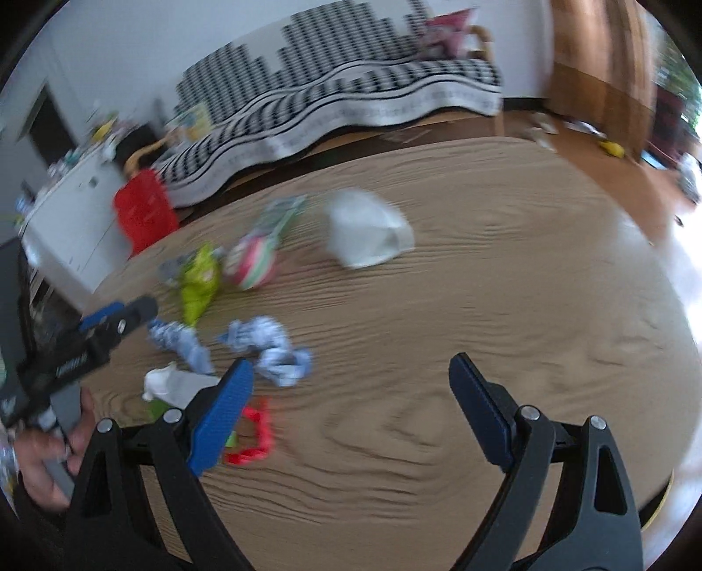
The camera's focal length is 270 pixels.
Q1. I need to know which of the blue-white crumpled wrapper at pixel (267, 346) and the red scrap at pixel (265, 436) is farther from the camera.
A1. The blue-white crumpled wrapper

Q2. In terms of distance to the camera, which is greater: pixel (505, 374) or pixel (402, 355)?
A2. Pixel (402, 355)

Q3. Please compare pixel (340, 206) and pixel (505, 451) and say which is nearer to the camera.
A3. Pixel (505, 451)

Q4. Checking: how far is pixel (384, 320) from my camera right now? Report lengths in cm.
A4. Approx. 22.2 cm

Q5. Guess how far pixel (316, 506) is from the lens. Report lengths in cm.
A5. Approx. 14.3 cm

Q6. I want to know how far pixel (250, 495) is from the camera. Report lengths in cm.
A6. Approx. 15.5 cm

